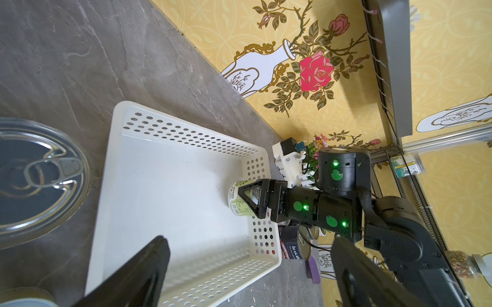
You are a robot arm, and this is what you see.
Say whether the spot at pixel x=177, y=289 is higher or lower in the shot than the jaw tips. lower
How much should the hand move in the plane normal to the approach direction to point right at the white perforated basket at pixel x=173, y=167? 5.6 inches left, 3.6 inches down
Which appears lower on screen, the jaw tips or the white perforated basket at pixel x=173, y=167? the jaw tips
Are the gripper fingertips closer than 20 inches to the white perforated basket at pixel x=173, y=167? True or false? true
